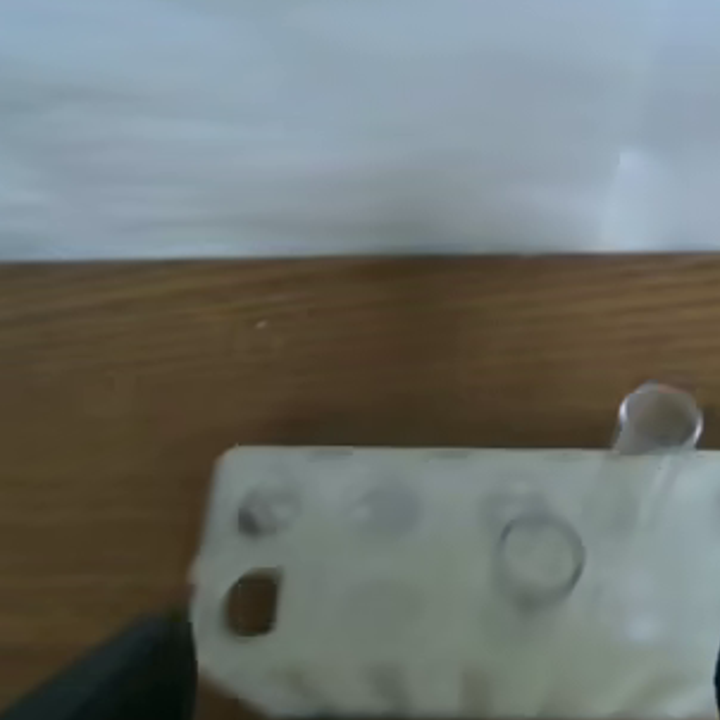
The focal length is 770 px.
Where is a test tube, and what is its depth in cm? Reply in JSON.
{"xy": [635, 504], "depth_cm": 19.2}
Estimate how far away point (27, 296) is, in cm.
34.7
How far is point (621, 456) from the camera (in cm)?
19.9
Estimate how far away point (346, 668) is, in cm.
18.4
